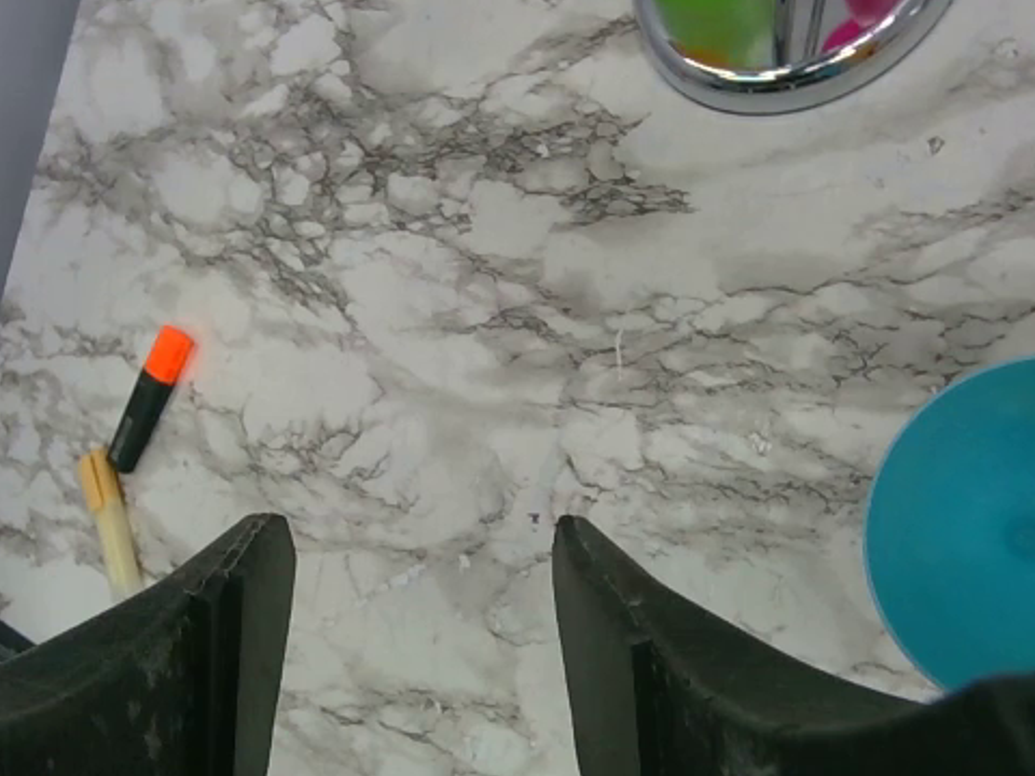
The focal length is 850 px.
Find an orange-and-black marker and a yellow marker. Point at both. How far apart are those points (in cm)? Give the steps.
Orange-and-black marker: pixel (173, 345), depth ≈ 56.3 cm
Yellow marker: pixel (95, 473), depth ≈ 58.6 cm
Difference across the image ≈ 10.6 cm
Depth difference = 58.6 - 56.3 = 2.3 cm
Total distance = sqrt(difference across the image^2 + depth difference^2) = sqrt(10.6^2 + 2.3^2) = 10.8 cm
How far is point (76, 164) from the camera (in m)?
0.664
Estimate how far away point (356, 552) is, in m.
0.483
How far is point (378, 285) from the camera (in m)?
0.497
